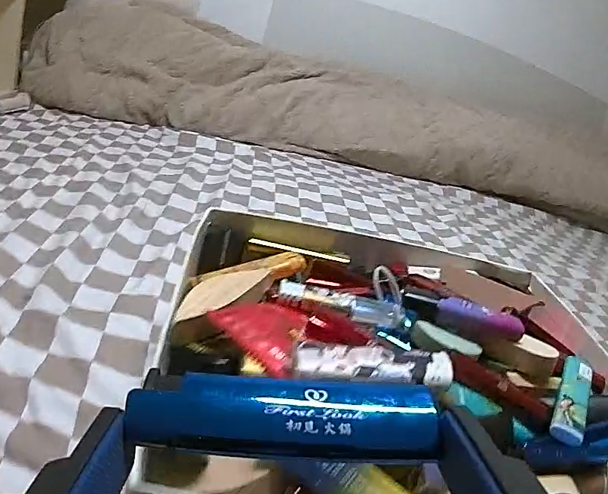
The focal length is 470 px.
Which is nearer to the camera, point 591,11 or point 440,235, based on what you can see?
point 440,235

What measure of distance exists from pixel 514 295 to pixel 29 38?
3.871 ft

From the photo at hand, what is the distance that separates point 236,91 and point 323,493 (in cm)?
97.1

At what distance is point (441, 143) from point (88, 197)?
77.9cm

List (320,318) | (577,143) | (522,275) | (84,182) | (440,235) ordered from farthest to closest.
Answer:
(577,143) > (440,235) > (84,182) > (522,275) > (320,318)

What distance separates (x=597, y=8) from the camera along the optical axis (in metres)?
1.187

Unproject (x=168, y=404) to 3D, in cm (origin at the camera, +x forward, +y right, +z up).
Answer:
(10.2, -3.2, -3.7)

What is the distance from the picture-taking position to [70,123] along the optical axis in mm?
852

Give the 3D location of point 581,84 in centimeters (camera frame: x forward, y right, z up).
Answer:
(130.2, 94.1, 56.8)

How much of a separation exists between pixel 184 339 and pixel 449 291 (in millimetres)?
200

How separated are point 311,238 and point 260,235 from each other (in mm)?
40

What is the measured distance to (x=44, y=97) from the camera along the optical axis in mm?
882

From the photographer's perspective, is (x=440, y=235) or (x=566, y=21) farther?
(x=566, y=21)

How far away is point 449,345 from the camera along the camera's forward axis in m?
0.257

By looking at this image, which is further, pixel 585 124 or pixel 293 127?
pixel 585 124

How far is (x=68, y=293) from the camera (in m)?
0.382

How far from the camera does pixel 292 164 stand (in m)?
0.936

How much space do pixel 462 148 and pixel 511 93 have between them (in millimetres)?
477

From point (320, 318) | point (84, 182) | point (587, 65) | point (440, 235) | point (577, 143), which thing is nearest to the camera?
point (320, 318)

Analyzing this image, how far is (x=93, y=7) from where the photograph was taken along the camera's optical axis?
930 millimetres

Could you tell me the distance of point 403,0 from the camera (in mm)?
1187

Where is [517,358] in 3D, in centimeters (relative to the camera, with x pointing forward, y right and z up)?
(26.5, 13.6, -6.8)

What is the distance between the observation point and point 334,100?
1055 millimetres
